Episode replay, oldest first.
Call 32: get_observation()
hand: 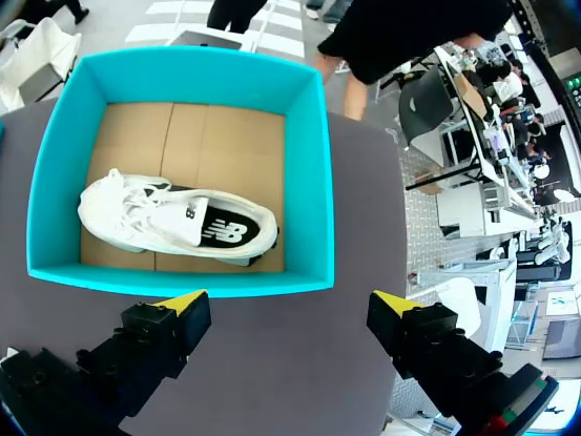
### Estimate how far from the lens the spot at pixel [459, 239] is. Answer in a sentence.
Looking through the camera, the spot at pixel [459, 239] is about 1950 mm away.

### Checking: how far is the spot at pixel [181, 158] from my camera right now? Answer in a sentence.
The estimated depth of the spot at pixel [181, 158] from the camera is 316 mm.

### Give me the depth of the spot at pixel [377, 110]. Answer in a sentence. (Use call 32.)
By my estimate, the spot at pixel [377, 110] is 1655 mm from the camera.

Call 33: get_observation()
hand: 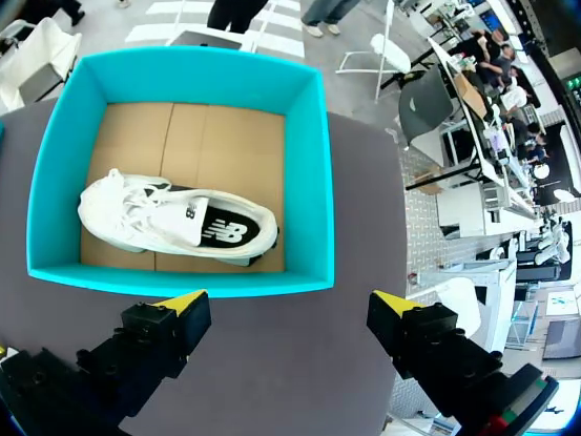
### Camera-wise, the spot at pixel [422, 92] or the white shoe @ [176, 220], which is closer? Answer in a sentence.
Comparing how far the spot at pixel [422, 92] and the white shoe @ [176, 220] are from the camera, the nearer is the white shoe @ [176, 220].

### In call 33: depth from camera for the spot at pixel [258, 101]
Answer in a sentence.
The depth of the spot at pixel [258, 101] is 343 mm.

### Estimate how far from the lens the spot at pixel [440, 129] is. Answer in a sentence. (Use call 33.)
Relative to the camera, the spot at pixel [440, 129] sits at a depth of 2104 mm.

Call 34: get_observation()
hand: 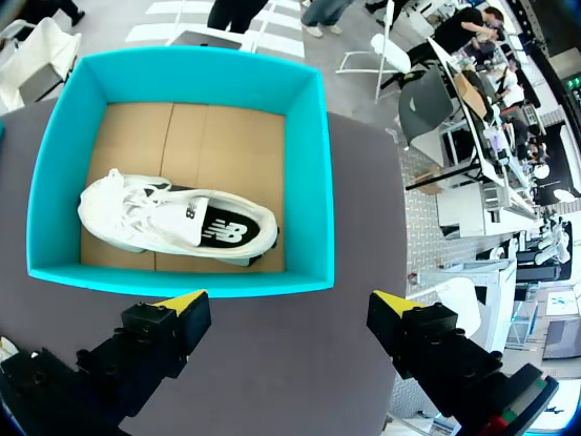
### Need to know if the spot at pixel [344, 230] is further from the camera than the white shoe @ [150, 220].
yep

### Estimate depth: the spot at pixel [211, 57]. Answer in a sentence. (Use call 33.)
The camera is separated from the spot at pixel [211, 57] by 227 mm.

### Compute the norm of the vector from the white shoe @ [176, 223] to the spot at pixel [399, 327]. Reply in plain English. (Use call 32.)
Straight-line distance, the white shoe @ [176, 223] to the spot at pixel [399, 327]: 225 mm.

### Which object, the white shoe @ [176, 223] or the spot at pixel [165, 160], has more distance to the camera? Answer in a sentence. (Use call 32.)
Looking at the white shoe @ [176, 223] and the spot at pixel [165, 160], the one further back is the spot at pixel [165, 160].

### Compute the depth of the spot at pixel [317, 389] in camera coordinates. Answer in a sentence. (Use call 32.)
The distance between the camera and the spot at pixel [317, 389] comes out to 354 mm.

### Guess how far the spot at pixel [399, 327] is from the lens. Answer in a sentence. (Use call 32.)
From where the picture was taken, the spot at pixel [399, 327] is about 77 mm away.

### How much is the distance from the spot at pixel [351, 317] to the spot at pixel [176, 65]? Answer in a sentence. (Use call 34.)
The spot at pixel [351, 317] and the spot at pixel [176, 65] sit about 532 mm from each other.

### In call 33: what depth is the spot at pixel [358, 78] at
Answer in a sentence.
The range from the camera to the spot at pixel [358, 78] is 1649 mm.

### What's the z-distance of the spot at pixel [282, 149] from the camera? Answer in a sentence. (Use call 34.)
Seen from the camera, the spot at pixel [282, 149] lies at a depth of 384 mm.

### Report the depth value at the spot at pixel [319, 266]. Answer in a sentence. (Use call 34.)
Along the camera's viewing axis, the spot at pixel [319, 266] is 263 mm out.

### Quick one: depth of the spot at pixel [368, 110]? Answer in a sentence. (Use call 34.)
The camera is separated from the spot at pixel [368, 110] by 1608 mm.

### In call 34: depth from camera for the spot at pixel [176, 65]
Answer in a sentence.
The photo places the spot at pixel [176, 65] at a depth of 228 mm.

